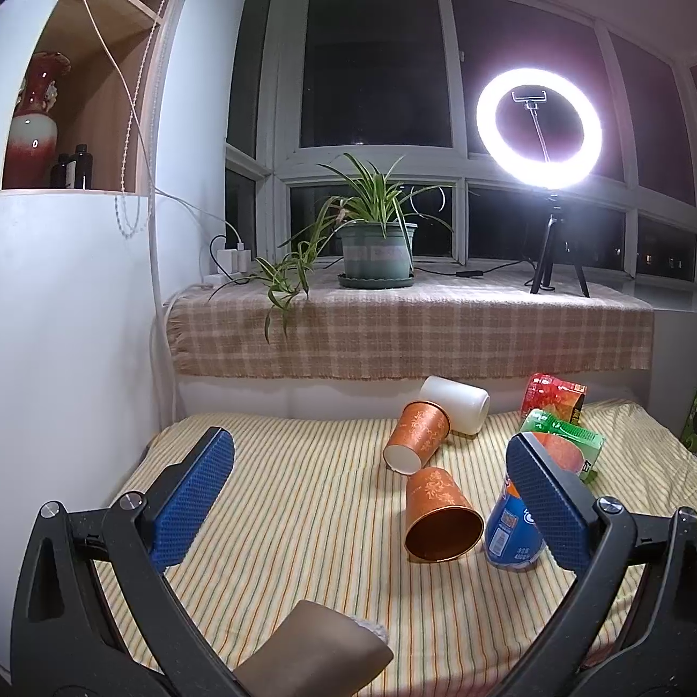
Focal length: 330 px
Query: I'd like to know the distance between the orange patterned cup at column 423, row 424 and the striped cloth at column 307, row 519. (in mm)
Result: About 181 millimeters apart.
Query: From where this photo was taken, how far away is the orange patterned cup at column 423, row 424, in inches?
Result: 16 inches from the camera.
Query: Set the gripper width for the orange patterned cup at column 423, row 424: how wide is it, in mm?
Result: Looks like 59 millimeters.
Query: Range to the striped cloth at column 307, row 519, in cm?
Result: Roughly 32 centimeters.
